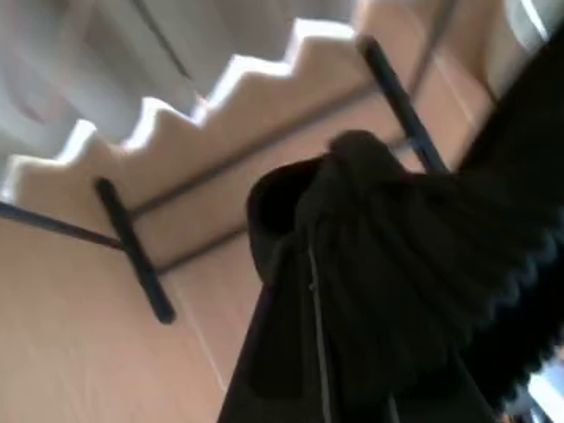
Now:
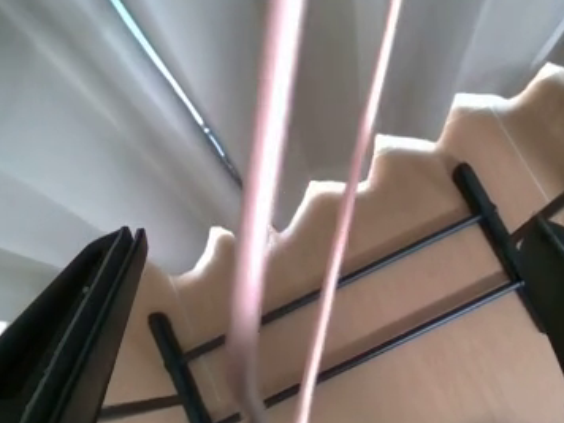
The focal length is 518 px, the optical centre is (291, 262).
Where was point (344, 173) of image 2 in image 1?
[265, 48]
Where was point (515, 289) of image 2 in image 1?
[409, 143]
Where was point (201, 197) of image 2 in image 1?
[128, 54]
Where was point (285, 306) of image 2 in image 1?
[217, 168]
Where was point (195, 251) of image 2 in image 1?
[131, 118]
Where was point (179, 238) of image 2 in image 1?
[115, 102]
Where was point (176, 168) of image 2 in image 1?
[99, 17]
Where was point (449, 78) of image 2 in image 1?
out of view
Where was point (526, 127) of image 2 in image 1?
[429, 5]
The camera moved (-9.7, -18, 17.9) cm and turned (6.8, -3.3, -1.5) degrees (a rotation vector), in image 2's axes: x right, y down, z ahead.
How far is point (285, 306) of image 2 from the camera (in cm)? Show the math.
In image 1: (217, 168)
Lens distortion: small
Corrected for the turn = (217, 168) rotated by (-6.8, 3.3, 1.5) degrees = (250, 229)
Shift in y = 229 - 306 = -77 px
Pixels from centre = 229 - 262 = -33 px
Depth = (focal length · move down - pixels from centre · move ahead) / shift = (518 · (-18) - (-33) · 17.9) / (-77) = (-9324 - (-590.7)) / (-77) = -8733.3 / (-77) = 113.4 cm
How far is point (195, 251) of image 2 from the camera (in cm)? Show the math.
In image 1: (131, 118)
Lens distortion: small
Corrected for the turn = (131, 118) rotated by (-6.8, 3.3, 1.5) degrees = (170, 181)
Shift in y = 181 - 251 = -70 px
Pixels from centre = 181 - 262 = -81 px
Depth = (focal length · move down - pixels from centre · move ahead) / shift = (518 · (-18) - (-81) · 17.9) / (-70) = (-9324 - (-1449.9)) / (-70) = -7874.1 / (-70) = 112.5 cm
